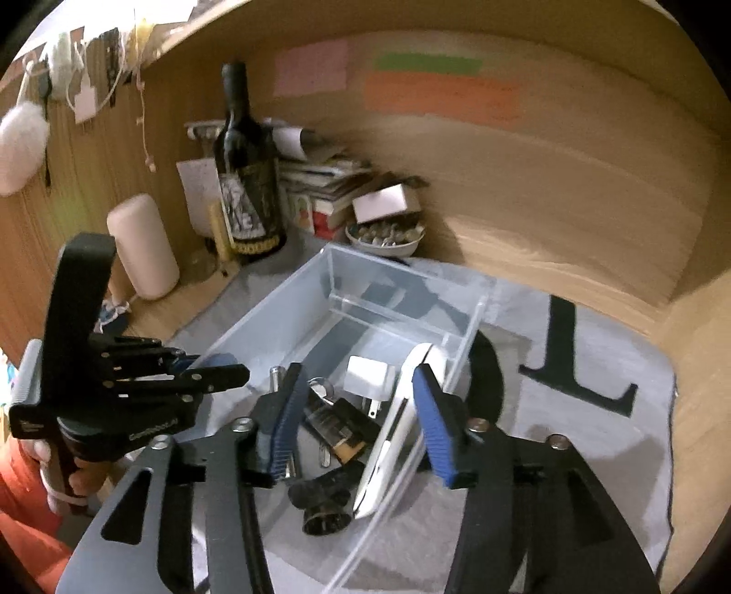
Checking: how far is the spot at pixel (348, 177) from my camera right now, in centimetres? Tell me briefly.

About 33.4 cm.

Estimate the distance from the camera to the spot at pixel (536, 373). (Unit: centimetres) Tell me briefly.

Looks like 24.1 cm.

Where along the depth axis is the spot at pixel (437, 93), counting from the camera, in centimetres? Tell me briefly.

27.7 cm or so.

